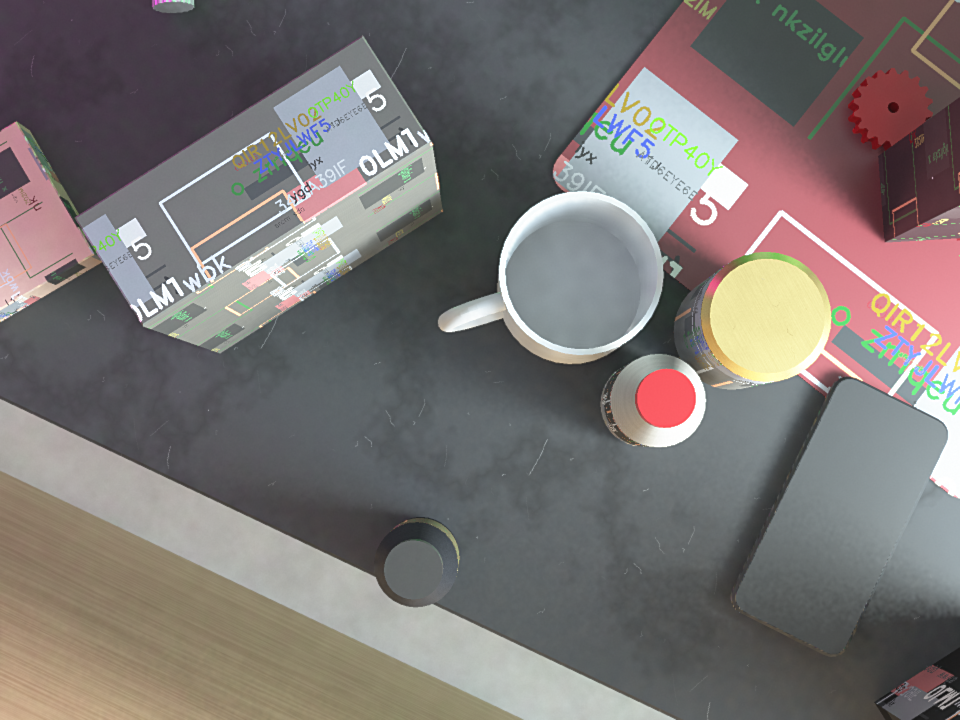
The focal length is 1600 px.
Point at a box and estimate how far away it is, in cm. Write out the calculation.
Location: (269, 204)
Opposite edges: (126, 298), (414, 116)
Size in pixels = √((414 - 126)² + (298 - 116)²) = 341 px
Real size ≈ 15.3 cm
Depth = focal length · real size / size in pixels = 1600 · 15.3 / 341 = 71.8 cm
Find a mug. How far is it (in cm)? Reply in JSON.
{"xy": [572, 279], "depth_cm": 92.6}
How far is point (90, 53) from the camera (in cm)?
93.8
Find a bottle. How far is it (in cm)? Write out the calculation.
Location: (417, 562)
Opposite edges: (386, 594), (449, 531)
Size in pixels = √((449 - 386)² + (594 - 531)²) = 89 px
Real size ≈ 4.7 cm
Depth = focal length · real size / size in pixels = 1600 · 4.7 / 89 = 84.5 cm
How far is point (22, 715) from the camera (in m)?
0.839
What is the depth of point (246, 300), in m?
0.815
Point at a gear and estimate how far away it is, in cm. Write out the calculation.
Location: (883, 98)
Opposite edges: (853, 130), (918, 83)
Size in pixels = √((918 - 853)² + (130 - 83)²) = 80 px
Real size ≈ 4.7 cm
Depth = focal length · real size / size in pixels = 1600 · 4.7 / 80 = 94.0 cm
